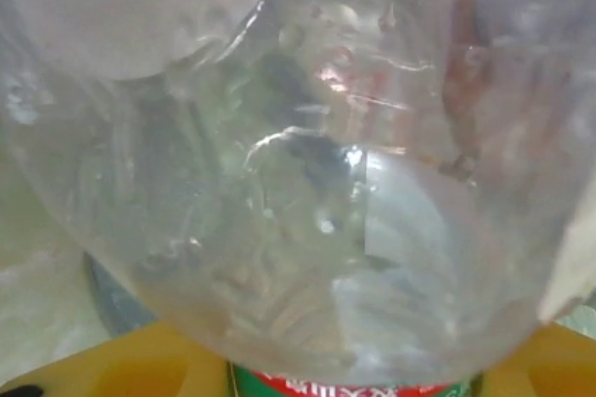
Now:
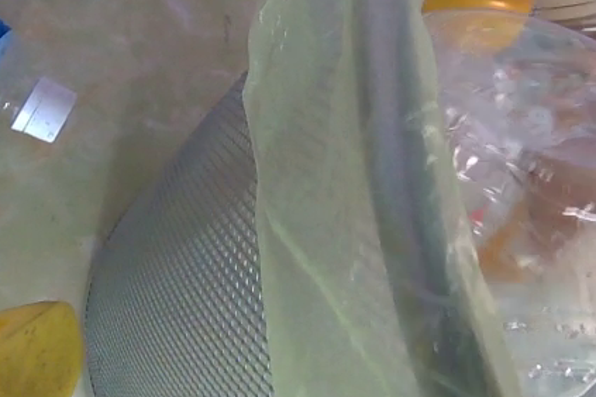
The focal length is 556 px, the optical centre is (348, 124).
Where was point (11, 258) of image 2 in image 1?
[10, 219]
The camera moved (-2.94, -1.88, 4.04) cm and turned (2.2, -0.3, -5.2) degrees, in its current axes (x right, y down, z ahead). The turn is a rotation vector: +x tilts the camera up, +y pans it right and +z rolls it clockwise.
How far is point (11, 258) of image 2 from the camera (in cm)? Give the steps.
In image 1: (10, 219)
Lens distortion: small
With the camera's turn undone = (10, 219) rotated by (-2.2, 0.3, 5.2) degrees = (4, 210)
Shift in y = 210 - 258 = -48 px
Pixels from centre = 210 - 124 = 86 px
Depth = (focal length × move down - pixels from centre × move ahead) / shift = (556 × (-1.88) - 86 × 4.04) / (-48) = (-1045.28 - 347.44) / (-48) = -1392.72 / (-48) = 29.0 cm
